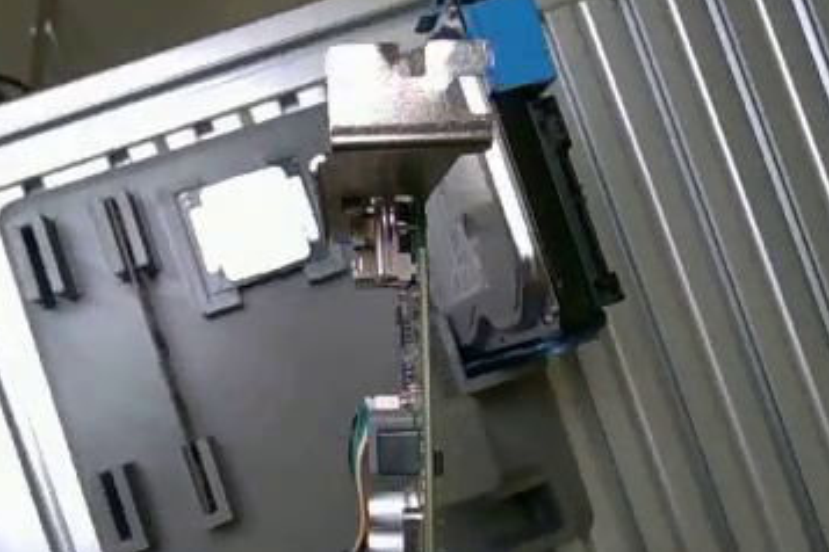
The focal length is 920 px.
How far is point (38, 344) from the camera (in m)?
0.396
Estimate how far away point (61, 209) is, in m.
0.395
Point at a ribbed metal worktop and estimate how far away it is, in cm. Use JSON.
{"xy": [783, 154], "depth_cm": 42.2}
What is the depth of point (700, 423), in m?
0.414
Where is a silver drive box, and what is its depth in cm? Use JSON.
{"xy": [516, 258], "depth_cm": 26.2}
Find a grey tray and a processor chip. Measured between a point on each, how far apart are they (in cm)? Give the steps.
Grey tray: pixel (203, 478), depth ≈ 37.5 cm
Processor chip: pixel (256, 223), depth ≈ 38.7 cm
Difference in the image plane ≈ 10.9 cm
Depth difference = 38.7 − 37.5 = 1.2 cm
Distance = √(difference in the image plane² + depth difference²) = √(10.9² + 1.2²) = 11.0 cm
